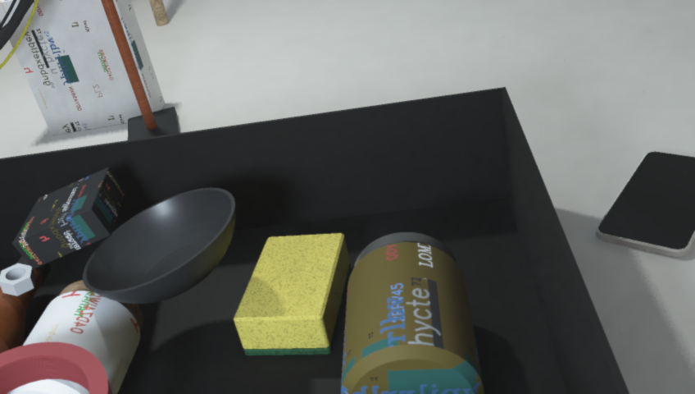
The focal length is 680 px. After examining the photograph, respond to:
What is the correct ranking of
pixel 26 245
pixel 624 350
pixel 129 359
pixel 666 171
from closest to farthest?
pixel 624 350 → pixel 129 359 → pixel 26 245 → pixel 666 171

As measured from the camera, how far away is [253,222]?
2.314 ft

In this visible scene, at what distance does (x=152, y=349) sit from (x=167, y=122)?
46.9cm

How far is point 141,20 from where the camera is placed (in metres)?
1.58

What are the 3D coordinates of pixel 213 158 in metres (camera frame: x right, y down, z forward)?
(-0.132, -0.038, 0.668)

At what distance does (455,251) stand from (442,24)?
66.5 cm

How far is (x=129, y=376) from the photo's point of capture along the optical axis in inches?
21.64

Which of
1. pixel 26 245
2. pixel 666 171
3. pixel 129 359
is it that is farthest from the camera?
pixel 666 171

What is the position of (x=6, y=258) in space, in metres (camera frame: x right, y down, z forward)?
(-0.376, 0.067, 0.745)

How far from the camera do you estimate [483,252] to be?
608 mm

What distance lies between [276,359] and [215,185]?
217 millimetres

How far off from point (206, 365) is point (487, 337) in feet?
0.74

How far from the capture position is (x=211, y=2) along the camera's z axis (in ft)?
5.26

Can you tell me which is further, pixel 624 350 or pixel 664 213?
pixel 664 213

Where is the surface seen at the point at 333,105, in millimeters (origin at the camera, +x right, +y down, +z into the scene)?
(-20, -129, 957)

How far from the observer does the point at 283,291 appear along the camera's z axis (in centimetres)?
54.5

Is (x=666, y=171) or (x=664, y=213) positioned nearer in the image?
(x=664, y=213)

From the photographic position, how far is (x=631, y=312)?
51.9 cm

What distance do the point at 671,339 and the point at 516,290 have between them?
120mm

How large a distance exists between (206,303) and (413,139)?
0.808 feet

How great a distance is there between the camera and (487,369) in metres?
0.49

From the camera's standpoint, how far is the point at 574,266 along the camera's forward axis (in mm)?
392
